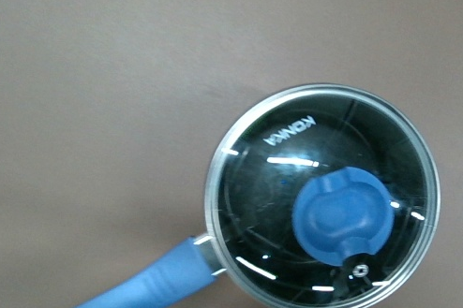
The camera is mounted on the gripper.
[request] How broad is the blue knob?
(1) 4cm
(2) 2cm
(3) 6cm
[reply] 3
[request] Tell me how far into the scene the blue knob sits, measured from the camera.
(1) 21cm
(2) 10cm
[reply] 1
